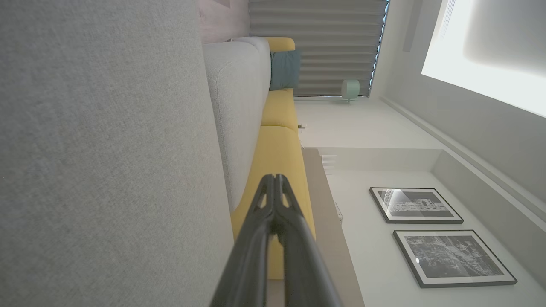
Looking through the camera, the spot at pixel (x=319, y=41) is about 335 centimetres away.
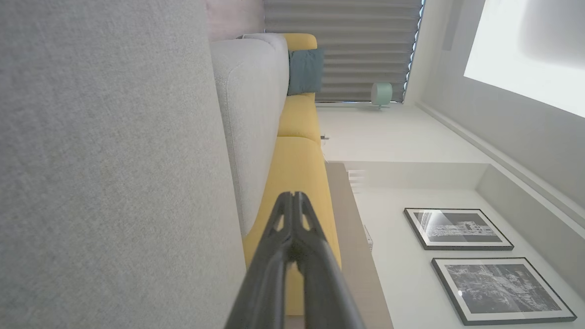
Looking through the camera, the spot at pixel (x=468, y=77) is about 284 centimetres away.
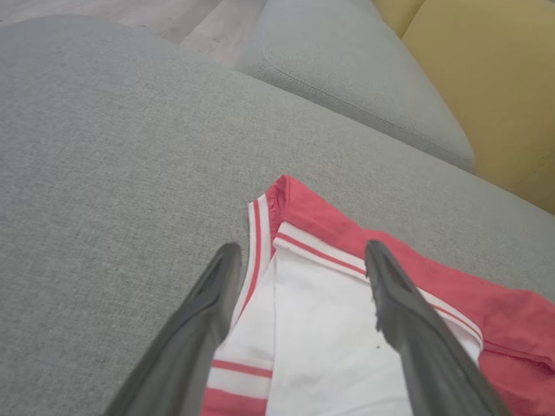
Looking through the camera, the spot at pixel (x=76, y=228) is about 18 centimetres away.
